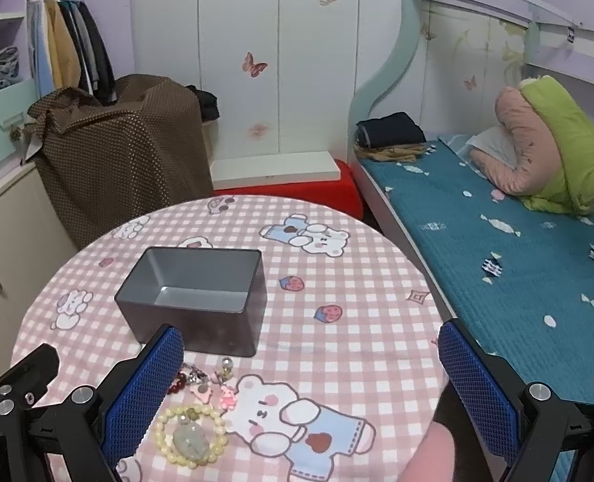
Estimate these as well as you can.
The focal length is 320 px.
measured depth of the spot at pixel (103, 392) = 0.07 meters
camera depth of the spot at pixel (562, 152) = 0.94 meters
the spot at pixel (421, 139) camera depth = 1.43 meters
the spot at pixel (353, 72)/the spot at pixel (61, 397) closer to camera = the spot at pixel (61, 397)
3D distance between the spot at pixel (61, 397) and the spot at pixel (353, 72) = 1.71 meters
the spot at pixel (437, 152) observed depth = 1.58 meters
